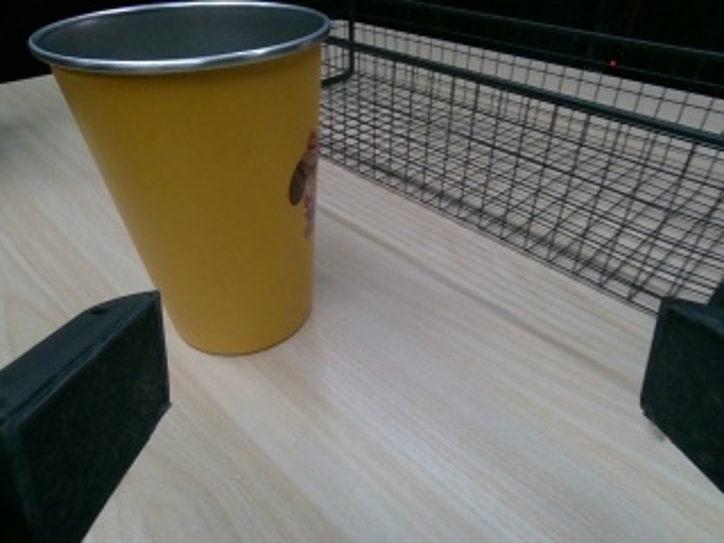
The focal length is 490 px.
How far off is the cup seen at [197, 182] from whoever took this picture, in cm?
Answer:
13.7 centimeters
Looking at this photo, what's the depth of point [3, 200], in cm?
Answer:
28.6 centimeters
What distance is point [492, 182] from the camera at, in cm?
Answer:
30.4 centimeters
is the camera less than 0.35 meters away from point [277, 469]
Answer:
Yes
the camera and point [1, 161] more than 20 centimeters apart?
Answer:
Yes
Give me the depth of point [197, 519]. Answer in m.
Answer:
0.140 meters
